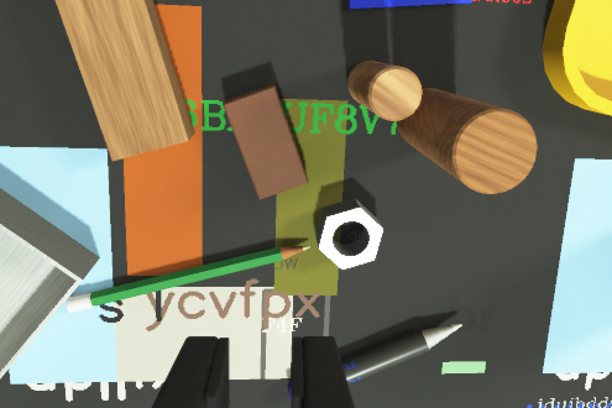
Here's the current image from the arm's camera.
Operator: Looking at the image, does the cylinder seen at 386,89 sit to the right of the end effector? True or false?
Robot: True.
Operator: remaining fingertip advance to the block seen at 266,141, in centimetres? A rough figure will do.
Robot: 14 centimetres from the fingertips.
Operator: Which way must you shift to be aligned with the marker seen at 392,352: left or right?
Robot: The answer is right.
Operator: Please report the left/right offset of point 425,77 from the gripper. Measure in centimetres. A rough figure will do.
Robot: Just about 8 centimetres right.
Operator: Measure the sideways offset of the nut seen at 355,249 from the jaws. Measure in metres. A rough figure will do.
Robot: About 0.04 metres right.
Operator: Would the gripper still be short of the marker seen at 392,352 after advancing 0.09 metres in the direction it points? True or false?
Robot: True.
